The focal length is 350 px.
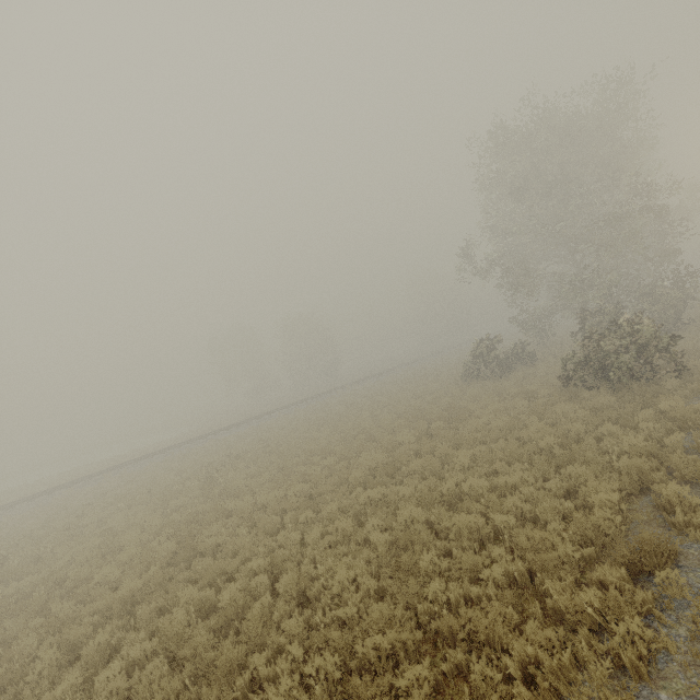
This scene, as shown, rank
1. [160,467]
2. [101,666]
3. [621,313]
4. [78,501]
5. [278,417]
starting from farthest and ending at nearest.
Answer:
[278,417] > [160,467] > [78,501] > [621,313] > [101,666]

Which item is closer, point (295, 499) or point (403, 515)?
point (403, 515)

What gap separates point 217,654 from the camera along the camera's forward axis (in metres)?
6.19

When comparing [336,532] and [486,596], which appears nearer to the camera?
[486,596]

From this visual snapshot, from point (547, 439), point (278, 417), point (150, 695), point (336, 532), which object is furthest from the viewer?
point (278, 417)

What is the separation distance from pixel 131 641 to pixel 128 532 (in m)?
7.28

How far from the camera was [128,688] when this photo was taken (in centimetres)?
620

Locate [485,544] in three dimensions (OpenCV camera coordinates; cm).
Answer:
(284, 408, 735)

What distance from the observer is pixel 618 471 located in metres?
8.21

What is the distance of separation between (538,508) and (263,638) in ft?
20.0

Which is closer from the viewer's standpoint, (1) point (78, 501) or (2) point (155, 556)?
(2) point (155, 556)

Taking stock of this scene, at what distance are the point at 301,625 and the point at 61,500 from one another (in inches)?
995

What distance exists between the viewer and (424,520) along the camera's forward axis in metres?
8.79

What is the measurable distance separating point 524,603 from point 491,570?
698 mm

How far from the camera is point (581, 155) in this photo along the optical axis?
945 inches

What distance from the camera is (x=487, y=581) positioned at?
6266mm

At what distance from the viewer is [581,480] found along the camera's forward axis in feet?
26.6

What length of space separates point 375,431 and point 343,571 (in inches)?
438

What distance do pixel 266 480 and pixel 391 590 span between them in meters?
9.83

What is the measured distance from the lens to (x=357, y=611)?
6.43 metres

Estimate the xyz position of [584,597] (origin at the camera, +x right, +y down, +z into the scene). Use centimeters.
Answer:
(325, 344, 486)
